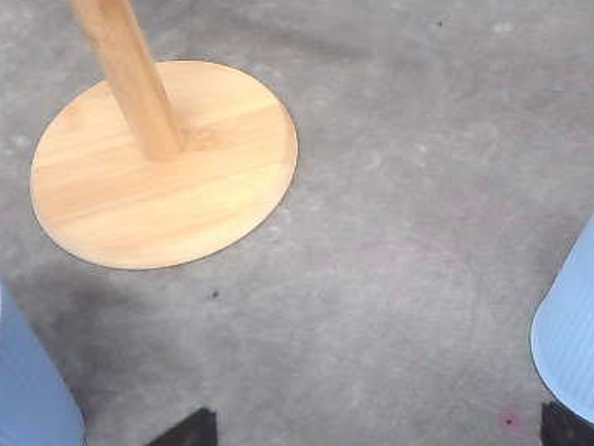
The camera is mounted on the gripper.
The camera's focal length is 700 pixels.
[request] Need depth of point (300, 142) from the camera. (in m)
[reply] 0.424m
[request] closest to cam between point (170, 156) and point (440, 412)?
[reply] Point (440, 412)
[request] What distance separates point (162, 312) from point (585, 36), in m?
[reply] 0.314m
[request] Is point (585, 36) farther from the camera than point (145, 265), or is it the other way around?
[reply] Point (585, 36)
[request] What's the depth to point (162, 312), in m?
[reply] 0.365m
[request] distance from point (340, 84) to point (145, 265), in m?
[reply] 0.169m
[request] Let me know the depth of point (340, 84). (in m)
[reply] 0.449m
